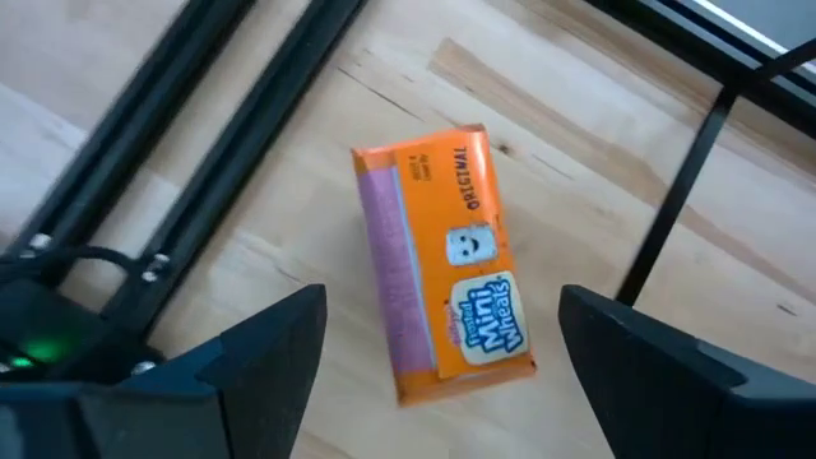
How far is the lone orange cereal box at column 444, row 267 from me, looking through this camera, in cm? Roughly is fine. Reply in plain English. The camera is 11 cm from the lone orange cereal box.
